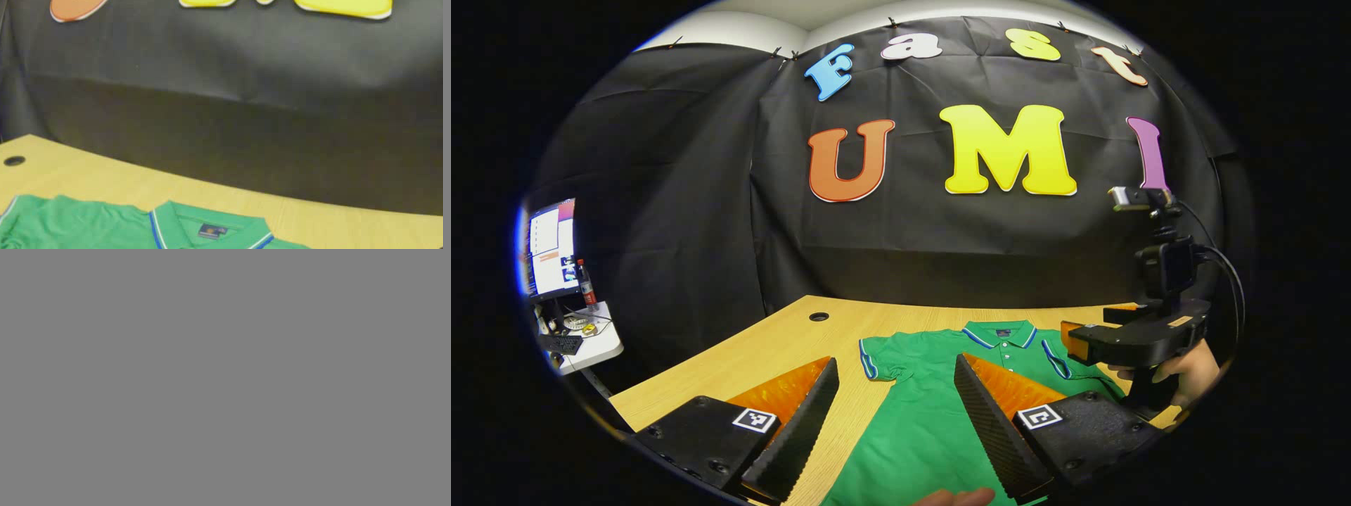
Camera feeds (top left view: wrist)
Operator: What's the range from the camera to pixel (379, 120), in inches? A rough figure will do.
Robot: 14 inches
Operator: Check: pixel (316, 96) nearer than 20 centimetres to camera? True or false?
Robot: false
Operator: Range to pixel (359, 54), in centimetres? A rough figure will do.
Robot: 35 centimetres
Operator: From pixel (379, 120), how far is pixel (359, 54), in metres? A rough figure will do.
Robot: 0.12 metres
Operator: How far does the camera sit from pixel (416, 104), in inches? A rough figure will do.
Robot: 13 inches
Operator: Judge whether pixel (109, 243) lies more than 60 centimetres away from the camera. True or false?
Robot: false
